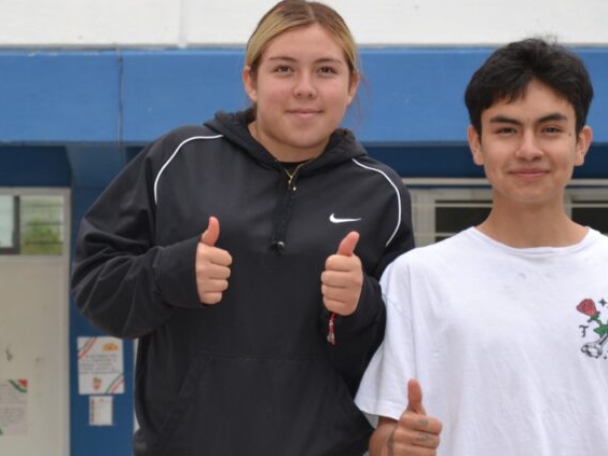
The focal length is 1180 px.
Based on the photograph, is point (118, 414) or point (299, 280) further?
point (118, 414)

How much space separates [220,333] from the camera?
254 cm

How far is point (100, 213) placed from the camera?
2.67 meters

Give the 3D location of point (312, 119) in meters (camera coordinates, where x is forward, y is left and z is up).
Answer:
(2.62, -0.02, 0.24)

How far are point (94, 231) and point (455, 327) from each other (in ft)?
2.68

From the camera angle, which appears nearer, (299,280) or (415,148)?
(299,280)

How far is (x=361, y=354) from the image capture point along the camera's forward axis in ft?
8.37

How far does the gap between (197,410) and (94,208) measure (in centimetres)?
52

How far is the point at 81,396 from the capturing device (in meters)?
5.96

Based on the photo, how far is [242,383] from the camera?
2.51m

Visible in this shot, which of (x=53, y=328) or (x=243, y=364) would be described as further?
(x=53, y=328)

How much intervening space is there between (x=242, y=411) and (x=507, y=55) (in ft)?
3.16

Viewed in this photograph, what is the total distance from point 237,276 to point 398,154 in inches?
141

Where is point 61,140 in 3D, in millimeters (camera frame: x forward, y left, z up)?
(4778, 989, 356)

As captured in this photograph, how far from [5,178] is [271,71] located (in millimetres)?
3565

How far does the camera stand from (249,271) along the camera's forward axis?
100 inches

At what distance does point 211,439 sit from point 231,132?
27.2 inches

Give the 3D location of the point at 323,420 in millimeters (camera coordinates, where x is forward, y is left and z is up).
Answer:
(2554, -42, -412)

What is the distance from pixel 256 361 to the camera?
99.3 inches

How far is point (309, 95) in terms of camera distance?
260 centimetres

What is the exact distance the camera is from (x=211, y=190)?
8.57ft
